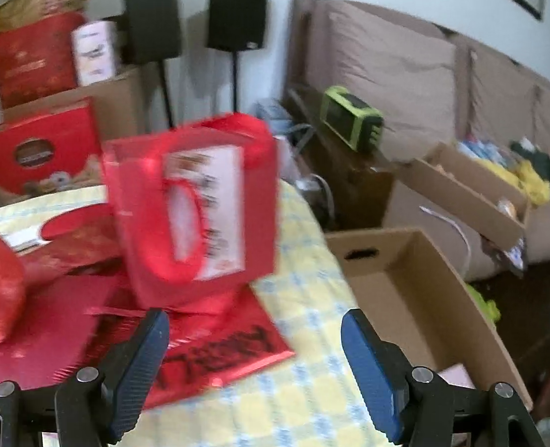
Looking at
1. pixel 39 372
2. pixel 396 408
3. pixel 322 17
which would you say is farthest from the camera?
pixel 322 17

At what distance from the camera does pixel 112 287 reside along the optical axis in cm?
20.2

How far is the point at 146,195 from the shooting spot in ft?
0.515

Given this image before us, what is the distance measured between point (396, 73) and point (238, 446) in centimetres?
96.6

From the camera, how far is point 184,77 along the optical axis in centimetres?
98.1

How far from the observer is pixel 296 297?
26.4 cm

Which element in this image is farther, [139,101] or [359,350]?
[139,101]

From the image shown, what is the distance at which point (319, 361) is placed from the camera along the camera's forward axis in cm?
21.6

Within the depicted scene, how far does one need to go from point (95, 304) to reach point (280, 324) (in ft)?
0.477

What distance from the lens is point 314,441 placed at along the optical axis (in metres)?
0.166

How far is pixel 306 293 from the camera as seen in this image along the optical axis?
0.268 m

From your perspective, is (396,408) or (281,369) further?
(281,369)

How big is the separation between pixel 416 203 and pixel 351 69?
423 mm

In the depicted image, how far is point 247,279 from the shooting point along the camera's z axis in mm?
238

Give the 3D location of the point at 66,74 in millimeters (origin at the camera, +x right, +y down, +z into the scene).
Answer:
(-489, -366, 545)

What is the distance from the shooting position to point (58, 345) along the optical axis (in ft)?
0.524

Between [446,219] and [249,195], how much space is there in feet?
2.145

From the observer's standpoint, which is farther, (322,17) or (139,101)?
(322,17)

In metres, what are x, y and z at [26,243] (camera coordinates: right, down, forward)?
(-0.284, 0.021, 0.267)

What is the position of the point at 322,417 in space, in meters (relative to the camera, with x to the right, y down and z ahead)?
(0.035, 0.133, 0.180)

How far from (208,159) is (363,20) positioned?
0.877m

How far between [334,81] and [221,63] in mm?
408

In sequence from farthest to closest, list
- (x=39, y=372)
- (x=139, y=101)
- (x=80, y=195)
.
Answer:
(x=139, y=101)
(x=80, y=195)
(x=39, y=372)
